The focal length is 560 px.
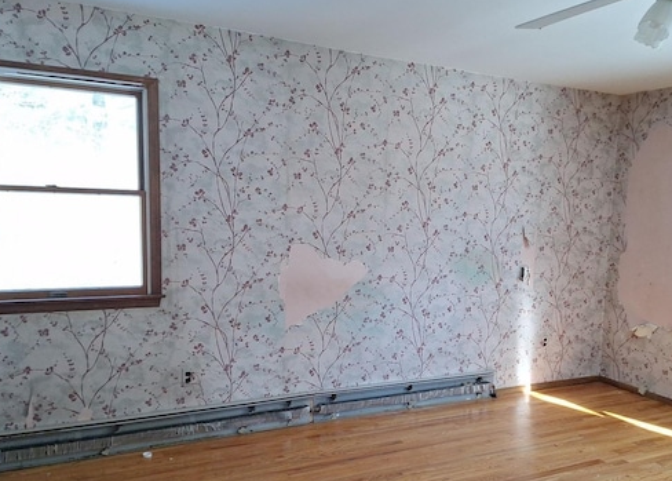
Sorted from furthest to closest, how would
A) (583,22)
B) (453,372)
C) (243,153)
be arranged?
(453,372) > (243,153) > (583,22)

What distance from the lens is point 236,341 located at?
3.36 m

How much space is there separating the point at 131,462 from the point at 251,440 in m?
0.64

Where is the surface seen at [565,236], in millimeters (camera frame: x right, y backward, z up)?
(1812, -4339, 33)

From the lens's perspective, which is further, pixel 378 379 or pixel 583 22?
pixel 378 379

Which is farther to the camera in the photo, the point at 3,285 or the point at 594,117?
the point at 594,117

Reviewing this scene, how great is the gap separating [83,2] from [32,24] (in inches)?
10.2

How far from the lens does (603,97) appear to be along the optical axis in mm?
4366

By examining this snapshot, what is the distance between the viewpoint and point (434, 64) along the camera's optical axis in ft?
12.2

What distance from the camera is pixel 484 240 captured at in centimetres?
404

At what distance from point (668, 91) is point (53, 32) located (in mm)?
3996

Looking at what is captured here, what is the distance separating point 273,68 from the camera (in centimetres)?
334

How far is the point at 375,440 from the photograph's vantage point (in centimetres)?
328

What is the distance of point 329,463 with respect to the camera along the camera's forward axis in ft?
9.74

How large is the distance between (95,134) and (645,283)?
3.91m

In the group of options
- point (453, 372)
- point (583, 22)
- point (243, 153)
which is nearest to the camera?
point (583, 22)

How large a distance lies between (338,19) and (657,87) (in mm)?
2635

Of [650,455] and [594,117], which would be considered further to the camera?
[594,117]

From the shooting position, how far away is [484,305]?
408 cm

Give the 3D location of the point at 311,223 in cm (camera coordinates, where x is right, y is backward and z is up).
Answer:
(-14, -350, 10)

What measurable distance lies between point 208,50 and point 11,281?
1.58 m

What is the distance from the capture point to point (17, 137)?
2.92 m

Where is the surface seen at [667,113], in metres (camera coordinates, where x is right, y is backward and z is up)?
(2.45, -4.05, 0.94)
